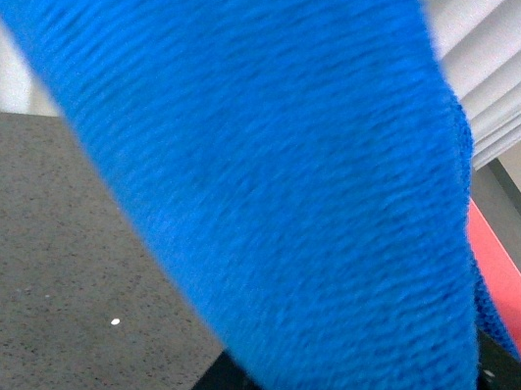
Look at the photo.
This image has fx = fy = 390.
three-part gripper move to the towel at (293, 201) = Left by 1.2 cm, then up by 4.2 cm, then back by 2.3 cm.
